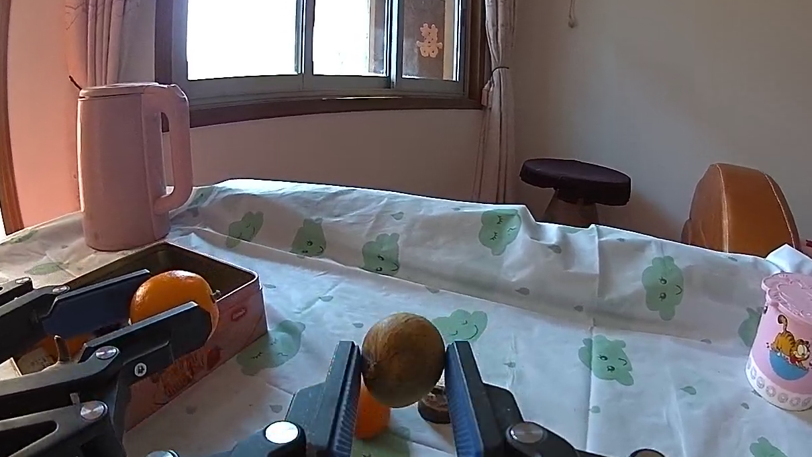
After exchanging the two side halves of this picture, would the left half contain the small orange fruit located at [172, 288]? no
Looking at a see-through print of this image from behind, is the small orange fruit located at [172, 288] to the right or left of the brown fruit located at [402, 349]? right
